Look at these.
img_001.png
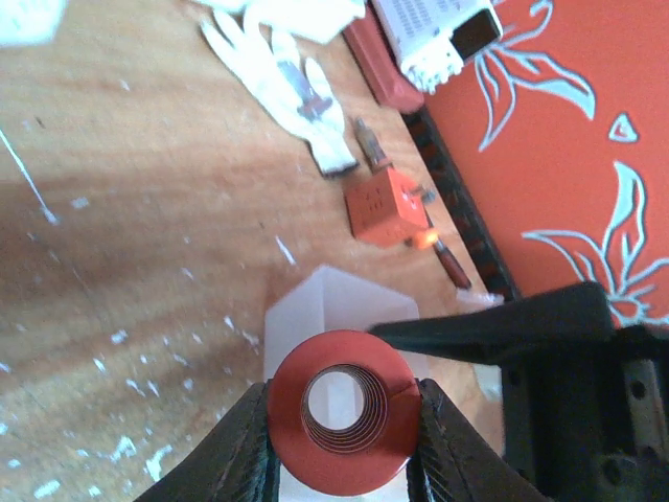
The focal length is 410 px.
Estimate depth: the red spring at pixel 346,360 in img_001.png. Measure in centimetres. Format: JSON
{"estimate_cm": 8.4}
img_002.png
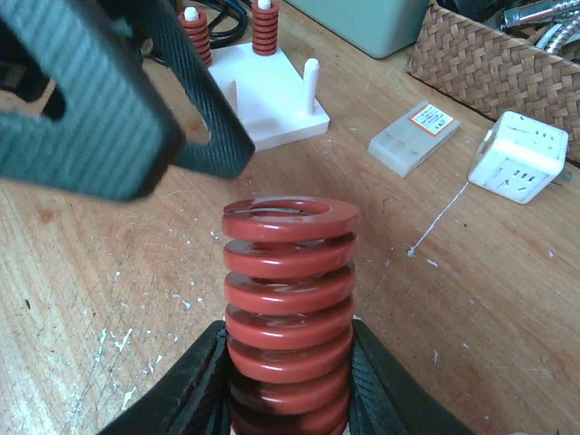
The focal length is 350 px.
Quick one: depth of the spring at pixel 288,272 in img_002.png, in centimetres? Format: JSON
{"estimate_cm": 6.4}
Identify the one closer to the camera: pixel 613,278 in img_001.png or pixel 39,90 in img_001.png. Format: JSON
{"estimate": "pixel 39,90 in img_001.png"}
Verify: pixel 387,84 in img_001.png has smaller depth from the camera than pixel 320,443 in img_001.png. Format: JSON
{"estimate": false}
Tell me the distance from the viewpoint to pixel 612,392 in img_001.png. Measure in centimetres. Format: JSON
{"estimate_cm": 14.4}
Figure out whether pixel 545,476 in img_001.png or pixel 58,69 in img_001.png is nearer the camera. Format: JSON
{"estimate": "pixel 545,476 in img_001.png"}
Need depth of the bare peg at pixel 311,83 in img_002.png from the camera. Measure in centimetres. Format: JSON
{"estimate_cm": 32.9}
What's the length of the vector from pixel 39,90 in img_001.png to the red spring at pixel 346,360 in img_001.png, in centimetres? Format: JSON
{"estimate_cm": 28.4}
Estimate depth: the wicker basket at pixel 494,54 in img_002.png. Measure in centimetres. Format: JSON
{"estimate_cm": 34.9}
